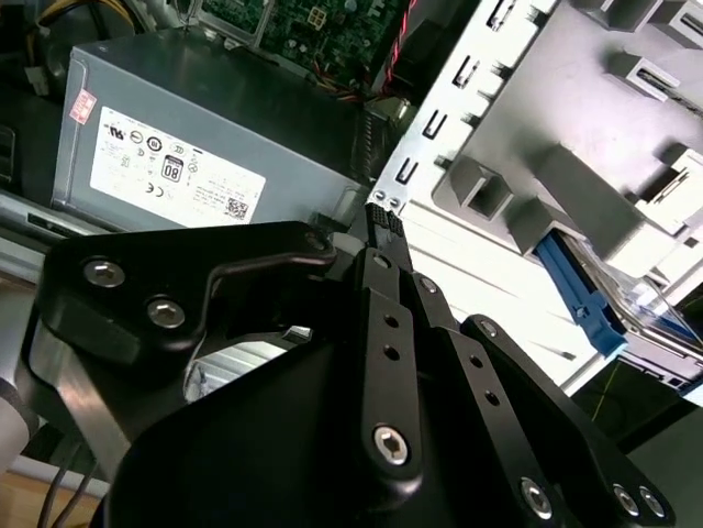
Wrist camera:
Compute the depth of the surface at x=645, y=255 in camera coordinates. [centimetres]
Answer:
23.0
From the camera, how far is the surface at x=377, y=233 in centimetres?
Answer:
14.5
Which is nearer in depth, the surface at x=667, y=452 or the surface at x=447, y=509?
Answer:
surface at x=447, y=509
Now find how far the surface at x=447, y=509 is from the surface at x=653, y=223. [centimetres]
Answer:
22.6
